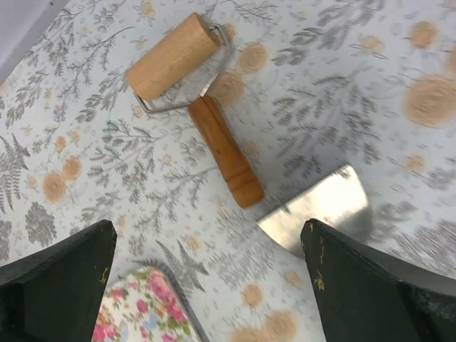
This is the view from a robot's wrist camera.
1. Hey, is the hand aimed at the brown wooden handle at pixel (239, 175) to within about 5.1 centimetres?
no
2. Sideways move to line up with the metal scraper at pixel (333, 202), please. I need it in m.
right 0.103 metres
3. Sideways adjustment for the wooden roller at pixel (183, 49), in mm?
left 25 millimetres
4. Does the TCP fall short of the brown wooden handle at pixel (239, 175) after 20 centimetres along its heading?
no
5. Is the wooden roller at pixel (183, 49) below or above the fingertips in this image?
above
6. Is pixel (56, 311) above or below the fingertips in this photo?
below
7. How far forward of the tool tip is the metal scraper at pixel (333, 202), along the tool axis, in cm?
approximately 8.3 centimetres
